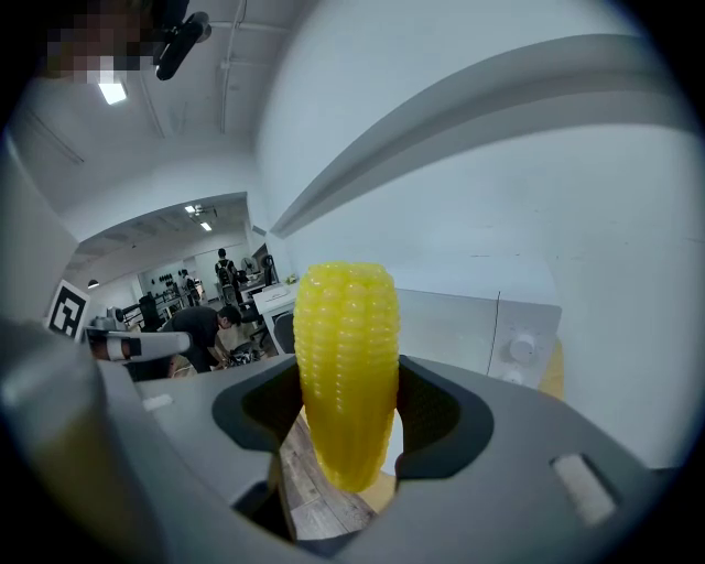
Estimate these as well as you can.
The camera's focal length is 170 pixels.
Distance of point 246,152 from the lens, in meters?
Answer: Maybe 1.87 metres.
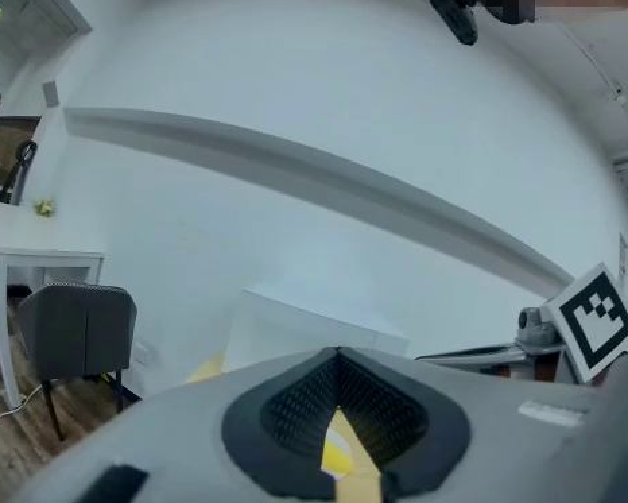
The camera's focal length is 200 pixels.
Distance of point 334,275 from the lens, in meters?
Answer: Maybe 0.81 metres.
